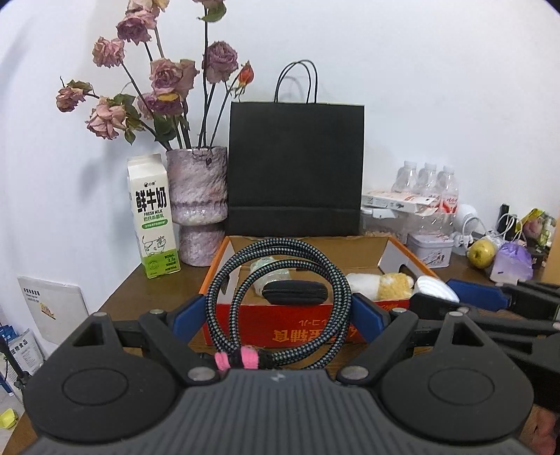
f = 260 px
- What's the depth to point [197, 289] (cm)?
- About 44.2 cm
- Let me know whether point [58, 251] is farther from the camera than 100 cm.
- No
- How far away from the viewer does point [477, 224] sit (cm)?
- About 54.8 cm
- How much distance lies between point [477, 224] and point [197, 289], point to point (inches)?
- About 27.3 in
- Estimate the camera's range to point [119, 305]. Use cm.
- About 37.4 cm
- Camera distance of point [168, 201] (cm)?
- About 45.5 cm
